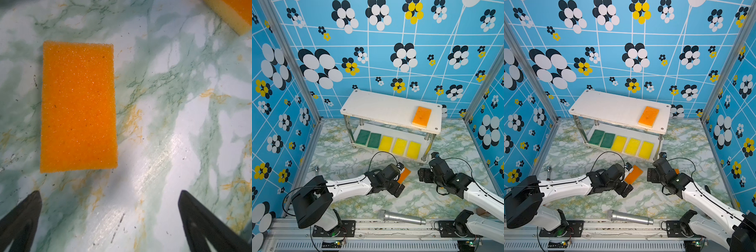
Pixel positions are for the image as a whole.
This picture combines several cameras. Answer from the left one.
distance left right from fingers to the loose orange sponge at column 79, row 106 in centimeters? left 2.7 cm
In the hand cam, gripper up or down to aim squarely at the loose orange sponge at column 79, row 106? up
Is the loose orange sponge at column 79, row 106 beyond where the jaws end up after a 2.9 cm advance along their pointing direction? yes
